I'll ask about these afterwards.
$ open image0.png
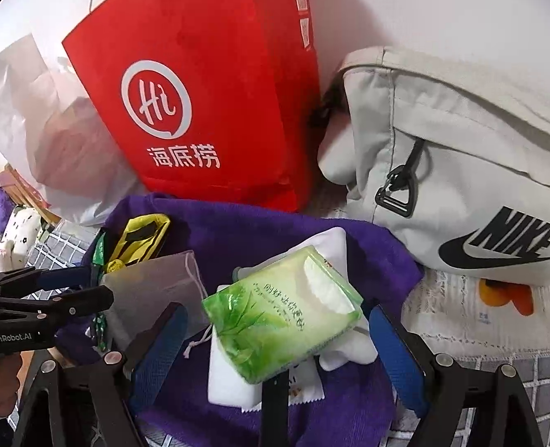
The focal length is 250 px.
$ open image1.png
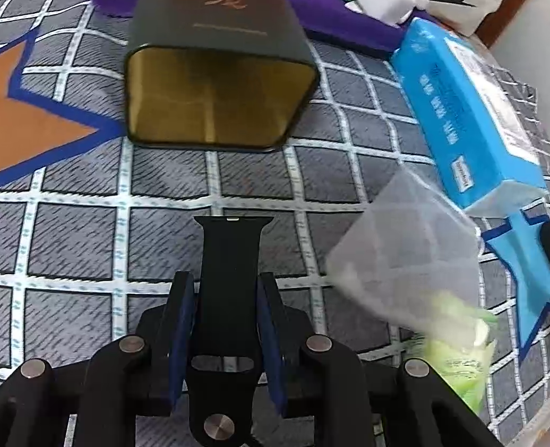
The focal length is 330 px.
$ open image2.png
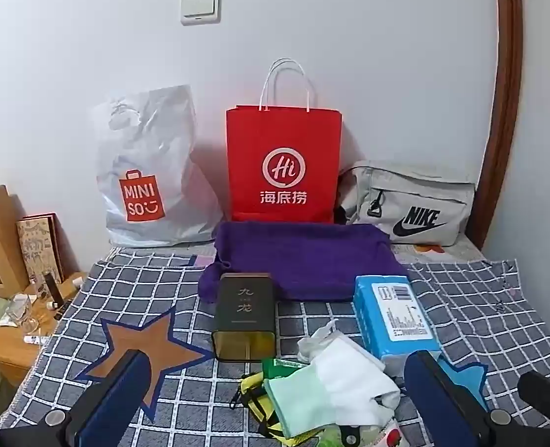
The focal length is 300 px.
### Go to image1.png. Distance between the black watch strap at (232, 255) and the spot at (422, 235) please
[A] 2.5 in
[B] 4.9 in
[B] 4.9 in

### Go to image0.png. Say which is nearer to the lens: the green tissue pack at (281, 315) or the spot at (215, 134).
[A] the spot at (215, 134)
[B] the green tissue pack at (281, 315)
[B] the green tissue pack at (281, 315)

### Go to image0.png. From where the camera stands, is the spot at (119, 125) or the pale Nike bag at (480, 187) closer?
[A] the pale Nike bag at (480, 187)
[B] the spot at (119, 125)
[A] the pale Nike bag at (480, 187)

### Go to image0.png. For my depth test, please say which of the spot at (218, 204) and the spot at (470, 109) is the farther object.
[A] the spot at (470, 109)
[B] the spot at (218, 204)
[B] the spot at (218, 204)

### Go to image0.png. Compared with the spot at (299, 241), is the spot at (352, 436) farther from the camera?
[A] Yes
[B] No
[B] No

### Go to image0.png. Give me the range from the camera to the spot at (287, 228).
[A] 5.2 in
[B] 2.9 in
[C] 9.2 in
[C] 9.2 in

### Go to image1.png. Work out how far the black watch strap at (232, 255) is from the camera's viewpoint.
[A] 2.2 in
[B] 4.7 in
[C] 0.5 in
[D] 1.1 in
[B] 4.7 in

